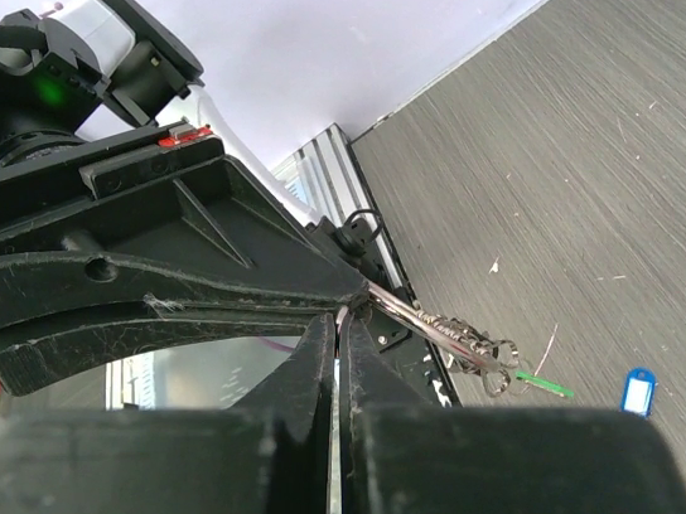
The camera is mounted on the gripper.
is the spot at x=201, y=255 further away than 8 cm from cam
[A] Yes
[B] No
[A] Yes
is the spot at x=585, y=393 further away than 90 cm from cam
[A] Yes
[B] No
[B] No
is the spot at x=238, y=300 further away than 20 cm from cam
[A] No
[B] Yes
[A] No
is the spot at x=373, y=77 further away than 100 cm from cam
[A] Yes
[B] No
[B] No
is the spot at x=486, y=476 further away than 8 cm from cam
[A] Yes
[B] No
[B] No
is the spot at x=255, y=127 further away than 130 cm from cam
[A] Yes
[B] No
[B] No
